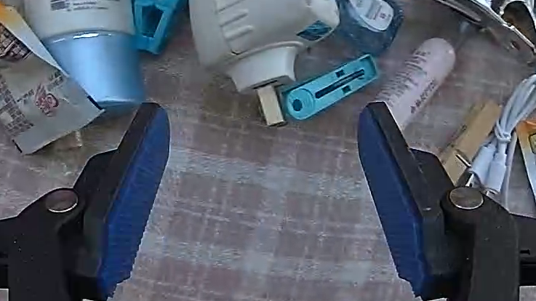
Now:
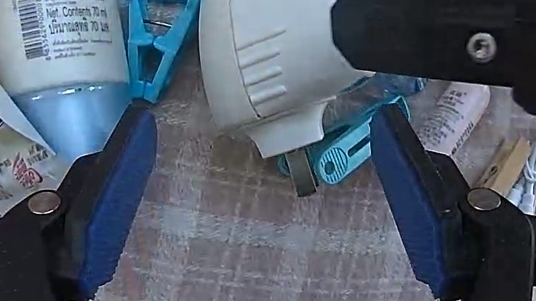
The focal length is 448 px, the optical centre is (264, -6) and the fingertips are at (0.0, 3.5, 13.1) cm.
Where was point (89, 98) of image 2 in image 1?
[100, 42]
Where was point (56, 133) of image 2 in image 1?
[72, 67]
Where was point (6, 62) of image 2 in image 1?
[35, 12]
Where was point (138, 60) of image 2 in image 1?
[142, 18]
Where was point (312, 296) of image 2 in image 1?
[291, 235]
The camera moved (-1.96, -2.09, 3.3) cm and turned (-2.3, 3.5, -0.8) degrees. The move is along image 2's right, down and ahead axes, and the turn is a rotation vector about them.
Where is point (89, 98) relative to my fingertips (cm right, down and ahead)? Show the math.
Match in image 1: (100, 42)
Lens distortion: large, but it has little effect on this depth
Without the rotation = (100, 42) rotated by (2.3, -3.5, 0.8) degrees = (68, 22)
Disparity in y = 22 - 98 = -76 px
Pixels from centre = 22 - (-6) = 28 px
Depth = (focal length · move down - pixels from centre · move ahead) / disparity = (448 · (-2.09) - 28 · 3.3) / (-76) = (-936.32 - 92.4) / (-76) = -1028.72 / (-76) = 13.5 cm
Right of the camera ≈ -5.7 cm
Down from the camera ≈ 3.4 cm
Offset = (right, down, depth) - fingertips = (-5.7, 3.4, 13.5) - (0.0, 3.5, 13.1) = (-5.7, -0.1, 0.4) cm
Would the fingertips close on that exact spot? no
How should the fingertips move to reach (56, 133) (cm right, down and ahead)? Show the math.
Match in image 1: (72, 67)
Lens distortion: too large to triangulate
Depth by eye ≈ 11.8 cm
Right of the camera ≈ -6.2 cm
Down from the camera ≈ 4.1 cm
Offset = (right, down, depth) - fingertips = (-6.2, 4.1, 11.8) - (0.0, 3.5, 13.1) = (-6.2, 0.6, -1.3) cm
Would the fingertips close on that exact spot? no
